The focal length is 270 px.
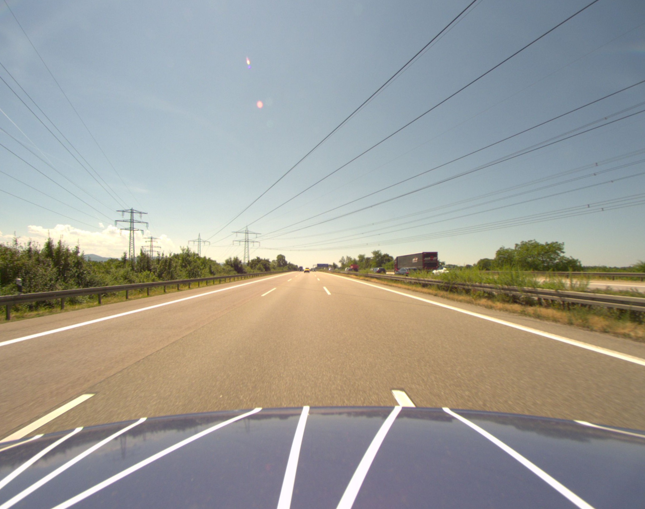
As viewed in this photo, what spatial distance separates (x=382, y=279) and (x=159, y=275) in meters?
21.4

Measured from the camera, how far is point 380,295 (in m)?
15.2

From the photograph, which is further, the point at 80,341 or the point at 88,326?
the point at 88,326

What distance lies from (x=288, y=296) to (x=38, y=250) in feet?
46.5

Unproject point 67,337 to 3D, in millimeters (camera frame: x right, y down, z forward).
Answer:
(-6575, 2137, 6481)

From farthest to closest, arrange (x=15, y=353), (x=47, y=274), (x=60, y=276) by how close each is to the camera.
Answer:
(x=60, y=276) → (x=47, y=274) → (x=15, y=353)

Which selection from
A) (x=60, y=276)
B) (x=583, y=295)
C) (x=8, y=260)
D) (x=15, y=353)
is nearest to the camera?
(x=15, y=353)

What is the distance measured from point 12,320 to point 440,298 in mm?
17392

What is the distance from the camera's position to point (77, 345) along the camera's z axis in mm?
5767

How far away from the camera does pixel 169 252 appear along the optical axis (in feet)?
85.5

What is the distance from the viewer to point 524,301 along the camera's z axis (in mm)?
10470

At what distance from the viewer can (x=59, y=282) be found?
13441mm

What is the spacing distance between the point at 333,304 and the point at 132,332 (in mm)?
7362

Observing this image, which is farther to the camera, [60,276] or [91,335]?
[60,276]

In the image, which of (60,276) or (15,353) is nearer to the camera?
(15,353)

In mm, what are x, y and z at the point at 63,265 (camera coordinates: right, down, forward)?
(-14917, 622, 14699)

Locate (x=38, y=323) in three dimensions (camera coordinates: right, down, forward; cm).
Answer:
(-931, 227, 823)

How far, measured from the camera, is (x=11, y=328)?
744 cm

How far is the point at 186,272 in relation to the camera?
98.5ft

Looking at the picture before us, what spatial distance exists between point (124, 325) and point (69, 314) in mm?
4668

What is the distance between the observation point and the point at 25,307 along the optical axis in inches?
422

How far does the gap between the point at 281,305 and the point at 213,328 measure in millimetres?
4639

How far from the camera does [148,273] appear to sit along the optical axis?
22.7m
